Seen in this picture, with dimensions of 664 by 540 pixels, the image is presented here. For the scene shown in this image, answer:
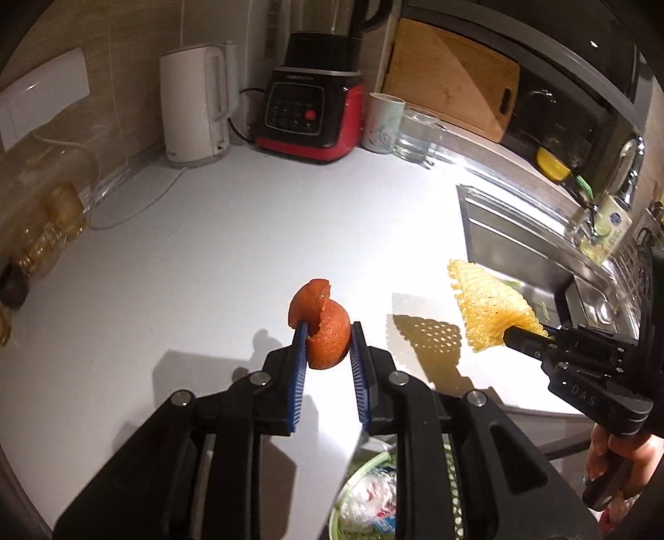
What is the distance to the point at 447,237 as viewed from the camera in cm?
37.8

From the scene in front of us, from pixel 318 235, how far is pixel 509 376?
312 millimetres

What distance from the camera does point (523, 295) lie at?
22.82 inches

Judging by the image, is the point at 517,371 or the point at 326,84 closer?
the point at 517,371

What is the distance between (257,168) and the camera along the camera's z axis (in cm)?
45.1

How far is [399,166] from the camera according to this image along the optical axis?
52.8 centimetres

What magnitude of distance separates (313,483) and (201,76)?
23.02 inches

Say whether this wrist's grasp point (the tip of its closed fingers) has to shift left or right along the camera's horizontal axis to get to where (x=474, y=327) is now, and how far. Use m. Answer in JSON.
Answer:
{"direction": "right", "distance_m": 0.119}

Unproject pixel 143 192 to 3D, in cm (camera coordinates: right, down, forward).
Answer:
(-35.0, -14.9, 37.7)

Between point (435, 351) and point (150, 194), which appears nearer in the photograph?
point (435, 351)

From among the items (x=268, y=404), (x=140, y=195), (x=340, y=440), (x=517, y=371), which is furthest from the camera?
(x=140, y=195)

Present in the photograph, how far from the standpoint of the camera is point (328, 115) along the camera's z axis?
16.18 inches

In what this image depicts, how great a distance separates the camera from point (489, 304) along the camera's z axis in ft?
0.588

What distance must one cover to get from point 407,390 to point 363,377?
1.6 centimetres

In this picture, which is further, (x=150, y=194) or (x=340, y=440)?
(x=150, y=194)

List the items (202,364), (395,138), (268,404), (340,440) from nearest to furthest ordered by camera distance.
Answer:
(268,404) < (340,440) < (202,364) < (395,138)

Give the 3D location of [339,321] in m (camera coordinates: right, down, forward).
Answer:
(0.006, 0.023, 0.114)

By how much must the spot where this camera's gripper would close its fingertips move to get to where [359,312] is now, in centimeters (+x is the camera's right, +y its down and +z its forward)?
(3.5, 1.0, 14.2)

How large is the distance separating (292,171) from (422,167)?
0.316 metres

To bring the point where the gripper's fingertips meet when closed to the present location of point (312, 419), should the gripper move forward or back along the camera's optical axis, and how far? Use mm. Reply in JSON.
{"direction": "forward", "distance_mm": 64}

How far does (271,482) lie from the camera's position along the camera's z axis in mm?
152

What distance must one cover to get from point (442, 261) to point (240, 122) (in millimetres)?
509

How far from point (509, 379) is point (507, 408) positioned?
0.123 feet

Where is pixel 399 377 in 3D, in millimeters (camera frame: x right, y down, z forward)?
(24, 36, 77)

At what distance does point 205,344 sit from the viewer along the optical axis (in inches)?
8.83

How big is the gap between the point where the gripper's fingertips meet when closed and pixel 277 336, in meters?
0.126

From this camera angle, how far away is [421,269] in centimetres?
32.5
